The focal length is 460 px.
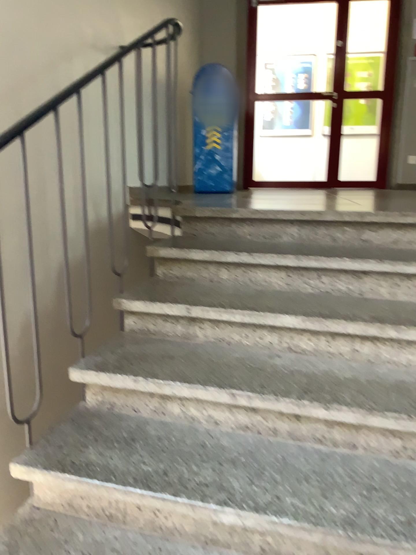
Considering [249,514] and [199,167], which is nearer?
[249,514]

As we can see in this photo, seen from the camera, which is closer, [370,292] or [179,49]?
[370,292]

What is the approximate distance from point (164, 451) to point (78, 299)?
1.14 metres

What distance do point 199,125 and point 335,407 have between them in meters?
3.35

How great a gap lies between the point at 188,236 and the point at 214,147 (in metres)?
2.05

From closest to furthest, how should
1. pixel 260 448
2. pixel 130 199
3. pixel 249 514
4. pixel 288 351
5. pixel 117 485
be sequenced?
pixel 249 514, pixel 117 485, pixel 260 448, pixel 288 351, pixel 130 199

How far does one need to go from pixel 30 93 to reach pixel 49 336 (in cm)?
105

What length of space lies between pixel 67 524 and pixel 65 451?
0.65ft

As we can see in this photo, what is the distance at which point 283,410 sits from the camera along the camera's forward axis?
1401 millimetres

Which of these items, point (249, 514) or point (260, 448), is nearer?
point (249, 514)

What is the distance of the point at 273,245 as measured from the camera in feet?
6.91

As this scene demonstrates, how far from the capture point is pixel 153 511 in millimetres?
1263

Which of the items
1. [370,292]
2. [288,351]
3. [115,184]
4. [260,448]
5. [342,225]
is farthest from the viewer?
[115,184]

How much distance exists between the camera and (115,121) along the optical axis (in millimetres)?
2756

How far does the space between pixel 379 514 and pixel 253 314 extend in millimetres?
763

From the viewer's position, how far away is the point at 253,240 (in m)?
2.18

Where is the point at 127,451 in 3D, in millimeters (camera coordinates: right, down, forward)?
(-237, 536, 1371)

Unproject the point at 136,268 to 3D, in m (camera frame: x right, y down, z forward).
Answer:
(-0.44, -0.02, 2.84)

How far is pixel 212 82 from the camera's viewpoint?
13.1 ft

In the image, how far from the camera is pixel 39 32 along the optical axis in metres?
1.91

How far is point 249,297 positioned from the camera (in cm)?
184

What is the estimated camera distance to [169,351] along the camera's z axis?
1.71m

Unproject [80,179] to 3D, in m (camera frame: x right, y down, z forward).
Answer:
(-0.59, -0.43, 2.15)
